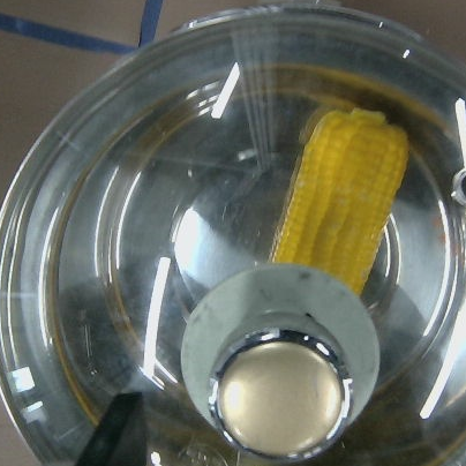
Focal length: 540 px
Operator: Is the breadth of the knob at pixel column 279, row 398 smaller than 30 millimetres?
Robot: nope
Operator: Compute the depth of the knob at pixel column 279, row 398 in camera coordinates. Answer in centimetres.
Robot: 15.9
